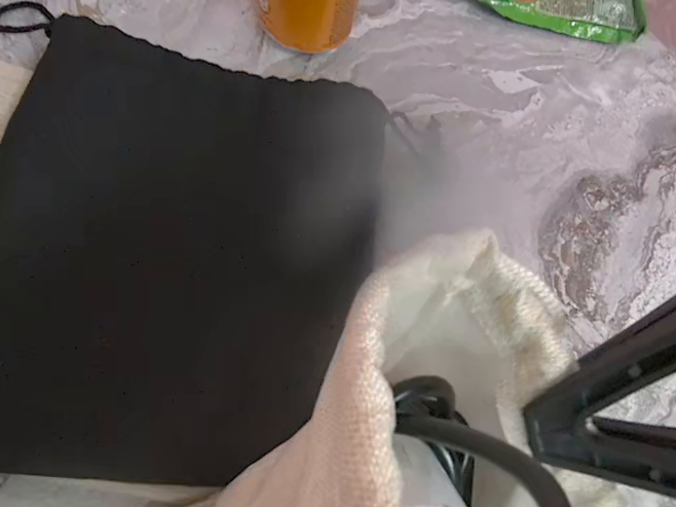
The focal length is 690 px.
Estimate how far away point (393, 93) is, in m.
0.460
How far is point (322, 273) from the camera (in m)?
0.362
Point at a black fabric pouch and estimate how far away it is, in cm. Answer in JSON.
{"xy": [121, 343], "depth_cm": 33.0}
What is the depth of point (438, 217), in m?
0.427
